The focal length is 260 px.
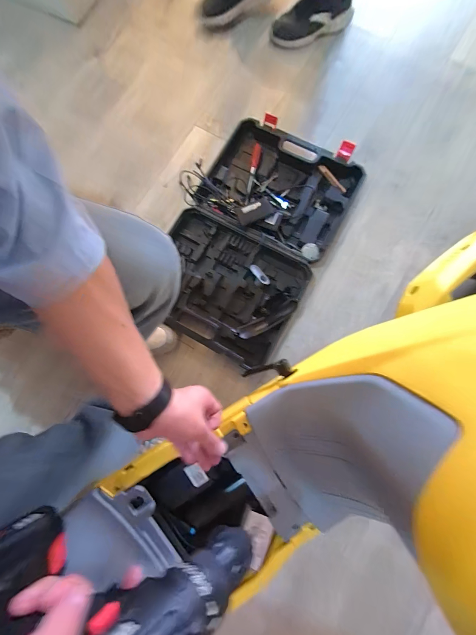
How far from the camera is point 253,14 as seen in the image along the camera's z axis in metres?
0.768

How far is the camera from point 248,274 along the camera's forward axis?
706 millimetres

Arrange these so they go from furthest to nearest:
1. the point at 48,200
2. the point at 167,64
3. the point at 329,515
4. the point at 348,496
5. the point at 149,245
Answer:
the point at 167,64, the point at 329,515, the point at 348,496, the point at 149,245, the point at 48,200

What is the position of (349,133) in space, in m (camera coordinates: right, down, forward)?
(0.346, -0.569, 0.795)

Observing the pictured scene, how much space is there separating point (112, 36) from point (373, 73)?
2.712ft

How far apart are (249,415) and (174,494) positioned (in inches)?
7.08

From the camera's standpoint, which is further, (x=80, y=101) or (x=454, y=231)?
(x=80, y=101)

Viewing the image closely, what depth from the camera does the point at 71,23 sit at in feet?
2.692

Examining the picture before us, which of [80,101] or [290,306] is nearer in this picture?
[290,306]

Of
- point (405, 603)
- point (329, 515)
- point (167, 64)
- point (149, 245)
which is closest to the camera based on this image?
point (149, 245)

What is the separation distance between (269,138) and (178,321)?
0.582m

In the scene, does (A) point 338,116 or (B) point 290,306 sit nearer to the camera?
(B) point 290,306

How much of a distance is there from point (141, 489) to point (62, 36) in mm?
1304

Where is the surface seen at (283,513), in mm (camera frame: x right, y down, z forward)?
(72, 311, 408)

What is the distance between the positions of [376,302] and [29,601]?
77.1 centimetres

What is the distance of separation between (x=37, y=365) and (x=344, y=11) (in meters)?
1.329

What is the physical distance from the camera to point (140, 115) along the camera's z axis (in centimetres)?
87.7

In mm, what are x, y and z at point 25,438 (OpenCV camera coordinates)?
(-335, 190, 404)

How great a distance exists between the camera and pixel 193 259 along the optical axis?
28.52 inches

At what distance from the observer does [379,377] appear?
286mm

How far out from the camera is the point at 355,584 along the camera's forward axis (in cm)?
58.0

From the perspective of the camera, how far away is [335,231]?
0.715 m

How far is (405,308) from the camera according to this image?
45.9 cm
